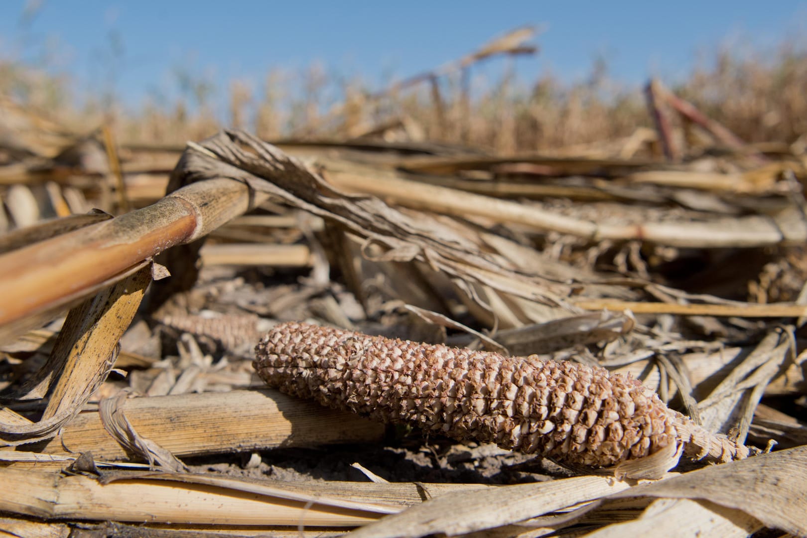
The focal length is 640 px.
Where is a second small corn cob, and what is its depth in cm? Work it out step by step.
Pixel: (483, 395)
Edges: (257, 351), (745, 448)
Size in pixels = √((745 - 257)² + (448 - 351)²) = 498 px
Physical size ≈ 15.5 cm
Distance from the camera = focal length × physical size / size in pixels = 640 × 15.5 / 498 = 19.9 cm
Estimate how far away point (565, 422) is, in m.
0.191
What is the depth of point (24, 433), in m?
0.205
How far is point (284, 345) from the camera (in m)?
0.229
